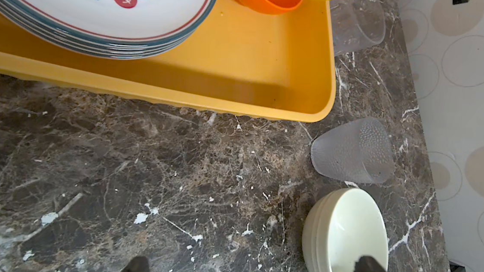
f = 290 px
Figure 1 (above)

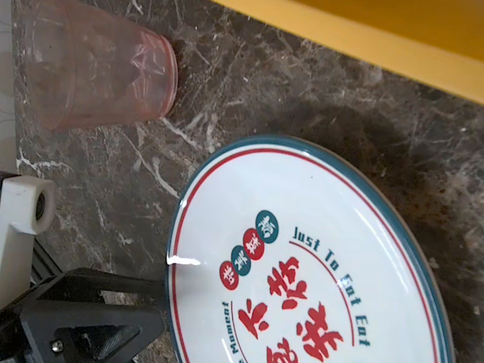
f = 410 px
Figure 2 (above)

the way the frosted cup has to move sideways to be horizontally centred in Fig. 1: left.
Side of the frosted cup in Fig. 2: left.
